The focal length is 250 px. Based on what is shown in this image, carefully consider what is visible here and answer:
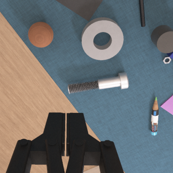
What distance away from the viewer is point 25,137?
153.3 centimetres

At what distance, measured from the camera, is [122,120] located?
21.35 inches

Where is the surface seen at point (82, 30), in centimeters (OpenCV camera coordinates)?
(-0.6, -9.9, 43.2)

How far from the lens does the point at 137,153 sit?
59.5 centimetres

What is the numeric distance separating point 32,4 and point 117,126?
1.025ft

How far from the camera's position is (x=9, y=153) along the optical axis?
159.9 cm

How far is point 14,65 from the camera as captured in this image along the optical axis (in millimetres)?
1275

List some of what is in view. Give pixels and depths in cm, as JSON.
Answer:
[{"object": "cylinder", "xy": [165, 38], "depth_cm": 41.4}, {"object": "nut", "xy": [167, 61], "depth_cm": 47.1}, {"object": "bolt", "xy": [101, 84], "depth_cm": 46.5}, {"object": "ball", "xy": [40, 34], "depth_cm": 39.1}]

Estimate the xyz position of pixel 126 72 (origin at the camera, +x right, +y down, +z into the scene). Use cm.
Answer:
(7.8, -2.7, 48.2)

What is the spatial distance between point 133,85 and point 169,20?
0.14 meters

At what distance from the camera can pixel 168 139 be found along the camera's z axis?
22.70 inches

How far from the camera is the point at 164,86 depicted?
503 millimetres

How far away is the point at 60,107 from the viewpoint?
142.6 centimetres
